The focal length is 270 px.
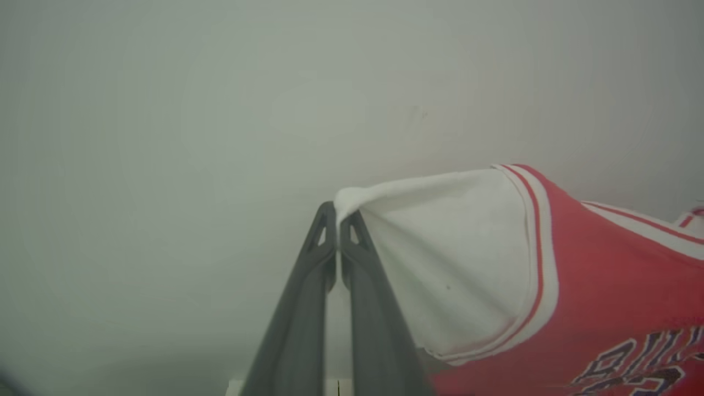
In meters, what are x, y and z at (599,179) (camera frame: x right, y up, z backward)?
(0.265, 0.010, -0.274)

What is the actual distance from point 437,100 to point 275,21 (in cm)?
16.0

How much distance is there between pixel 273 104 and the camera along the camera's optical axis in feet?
0.84

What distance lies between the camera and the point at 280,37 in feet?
0.77

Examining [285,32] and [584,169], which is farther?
[584,169]

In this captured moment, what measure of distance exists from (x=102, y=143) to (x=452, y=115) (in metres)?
0.36

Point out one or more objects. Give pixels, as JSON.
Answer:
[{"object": "garment", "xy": [594, 275]}]

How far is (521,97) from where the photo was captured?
24.5cm

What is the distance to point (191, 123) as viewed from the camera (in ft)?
0.87

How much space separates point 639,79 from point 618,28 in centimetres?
5.4

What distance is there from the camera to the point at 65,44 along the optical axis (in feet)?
0.78

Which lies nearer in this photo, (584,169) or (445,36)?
(445,36)

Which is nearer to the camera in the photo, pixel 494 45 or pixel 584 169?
pixel 494 45

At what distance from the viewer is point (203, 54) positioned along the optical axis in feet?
0.79

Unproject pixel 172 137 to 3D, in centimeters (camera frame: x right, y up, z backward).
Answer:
(-18.2, 5.3, -27.2)

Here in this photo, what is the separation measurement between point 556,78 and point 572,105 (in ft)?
0.11

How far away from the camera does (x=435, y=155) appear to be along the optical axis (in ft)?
0.89

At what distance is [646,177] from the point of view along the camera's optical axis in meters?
0.27
